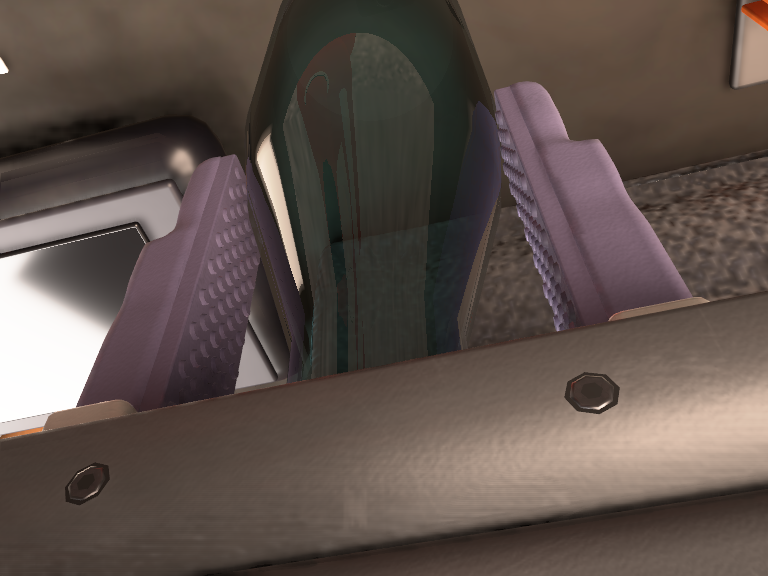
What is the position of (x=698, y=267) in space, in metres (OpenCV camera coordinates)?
(0.121, -0.008, 0.252)

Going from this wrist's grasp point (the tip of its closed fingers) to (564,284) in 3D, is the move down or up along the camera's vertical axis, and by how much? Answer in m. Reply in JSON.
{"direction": "down", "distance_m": 0.029}

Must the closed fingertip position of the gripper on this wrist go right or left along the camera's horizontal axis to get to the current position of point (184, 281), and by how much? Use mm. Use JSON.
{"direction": "left", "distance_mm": 32}

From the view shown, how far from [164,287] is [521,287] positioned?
7.27 inches

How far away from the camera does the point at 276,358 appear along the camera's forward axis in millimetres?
325

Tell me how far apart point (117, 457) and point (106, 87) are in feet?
0.80

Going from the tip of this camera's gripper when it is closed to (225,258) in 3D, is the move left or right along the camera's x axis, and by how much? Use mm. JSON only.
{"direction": "left", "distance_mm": 28}

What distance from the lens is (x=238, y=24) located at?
0.26 m

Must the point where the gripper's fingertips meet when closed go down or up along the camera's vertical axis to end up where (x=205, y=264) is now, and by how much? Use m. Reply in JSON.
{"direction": "down", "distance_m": 0.025}

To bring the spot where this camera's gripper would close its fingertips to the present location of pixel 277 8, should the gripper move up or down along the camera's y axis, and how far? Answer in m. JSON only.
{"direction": "up", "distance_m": 0.078}

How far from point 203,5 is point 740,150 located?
24.0cm

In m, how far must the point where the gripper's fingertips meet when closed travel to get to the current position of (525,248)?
0.15

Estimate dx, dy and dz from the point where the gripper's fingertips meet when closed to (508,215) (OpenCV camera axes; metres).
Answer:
(0.061, -0.005, 0.160)

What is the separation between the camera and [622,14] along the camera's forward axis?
25.8 cm

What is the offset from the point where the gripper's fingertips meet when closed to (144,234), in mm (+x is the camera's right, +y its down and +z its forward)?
(-94, 8, 114)

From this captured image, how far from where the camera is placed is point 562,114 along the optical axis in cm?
28.5

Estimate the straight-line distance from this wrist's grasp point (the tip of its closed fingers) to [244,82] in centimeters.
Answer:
14.4

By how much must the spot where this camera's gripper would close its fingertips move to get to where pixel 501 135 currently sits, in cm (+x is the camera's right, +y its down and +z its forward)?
(2.7, -0.2, -1.4)

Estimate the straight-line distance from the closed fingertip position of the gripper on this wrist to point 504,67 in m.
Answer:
0.14

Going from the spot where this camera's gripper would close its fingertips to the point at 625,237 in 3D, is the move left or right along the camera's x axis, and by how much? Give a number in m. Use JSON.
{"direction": "right", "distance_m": 0.037}
